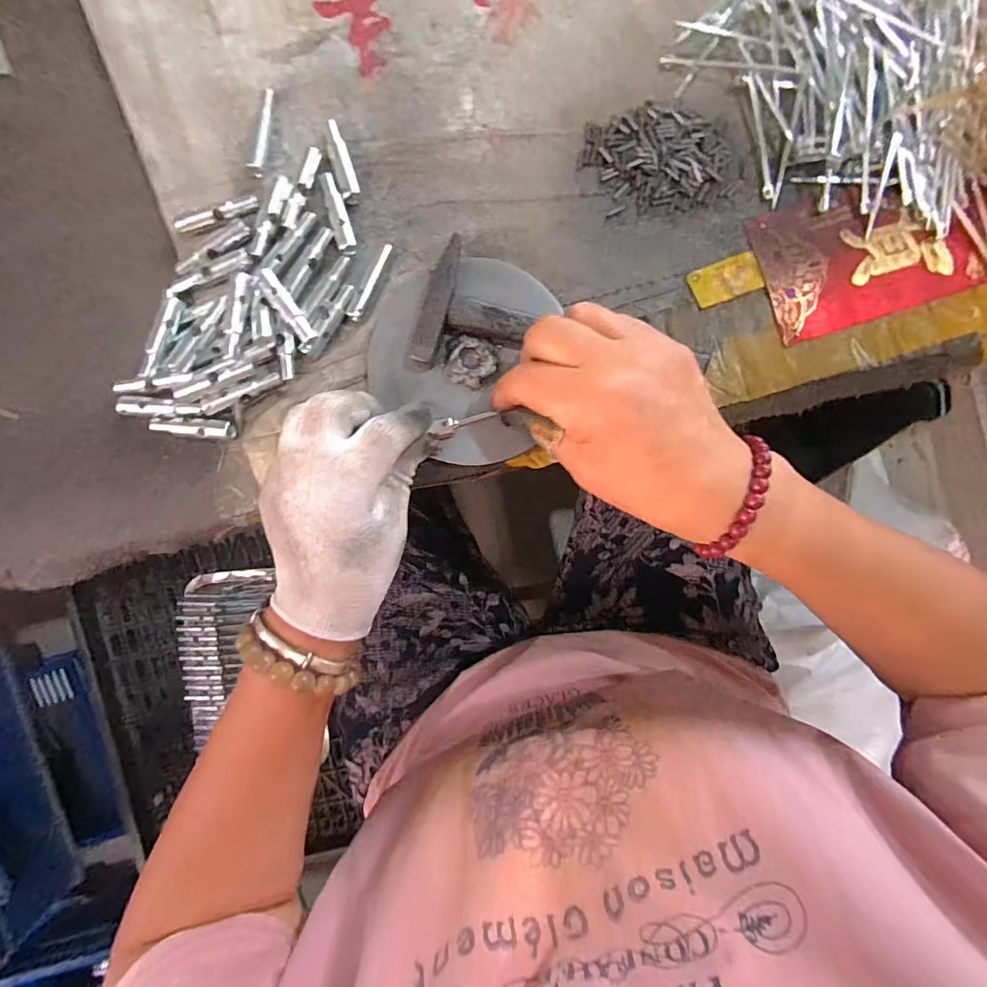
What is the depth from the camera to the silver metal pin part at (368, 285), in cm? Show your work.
Opposite edges: (392, 246), (350, 322)
Actual size across the line of sight ≈ 5.5 cm
Apparent size = sqrt((392 - 350)^2 + (322 - 246)^2) = 87 px
Focal length ≈ 480 px
Depth = focal length * actual size / apparent size = 480 * 5.5 / 87 = 30.3 cm
